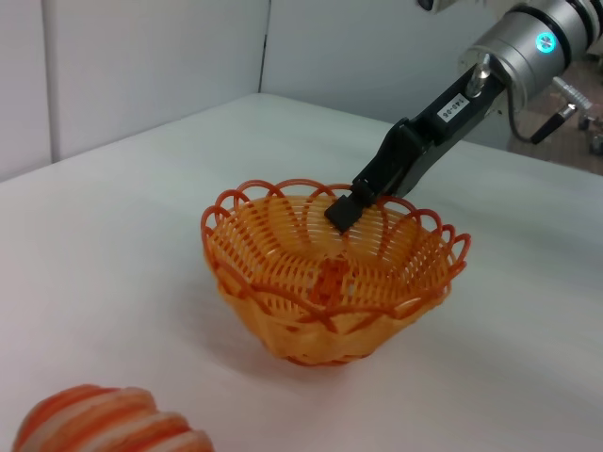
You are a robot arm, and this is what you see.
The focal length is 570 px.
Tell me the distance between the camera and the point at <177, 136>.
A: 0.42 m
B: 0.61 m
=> B
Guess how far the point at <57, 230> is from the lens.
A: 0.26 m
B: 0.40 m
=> B
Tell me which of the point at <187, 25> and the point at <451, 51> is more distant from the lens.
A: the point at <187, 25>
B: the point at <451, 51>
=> B
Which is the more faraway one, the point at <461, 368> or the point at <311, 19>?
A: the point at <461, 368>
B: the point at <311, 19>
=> B
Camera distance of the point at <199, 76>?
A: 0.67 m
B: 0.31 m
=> A
